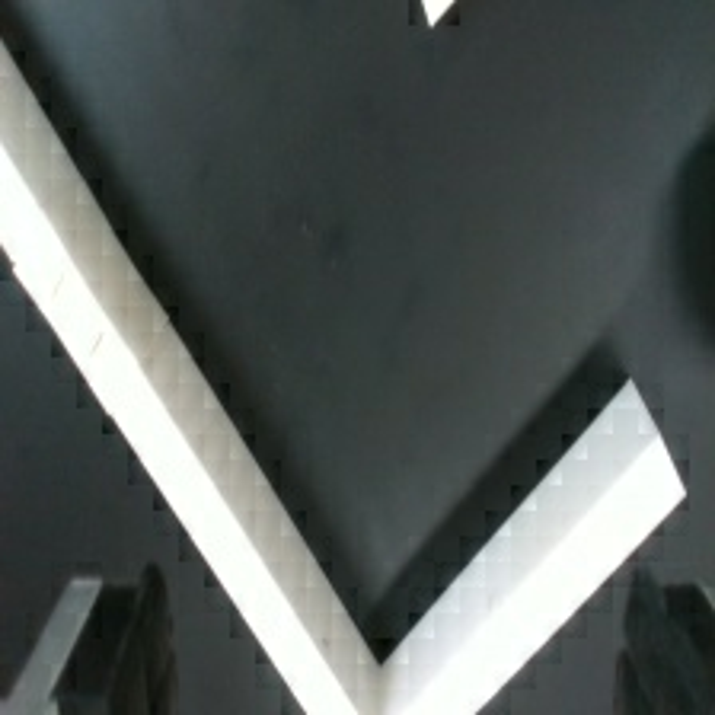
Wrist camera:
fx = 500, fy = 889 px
closer one (the spot at pixel (39,624), the white rail at (193,416)): the white rail at (193,416)
camera-to-spot at pixel (167,547) distance: 27.3 cm
Euclidean distance the spot at pixel (167,547) to the white rail at (193,416): 6.7 cm
the spot at pixel (601,87) distance from lens: 20.3 cm
the spot at pixel (39,113) z distance from camera: 22.1 cm
measured depth of the spot at pixel (391,349): 23.6 cm
estimated 3D distance, the spot at pixel (288,212) to the spot at pixel (601,87): 13.3 cm
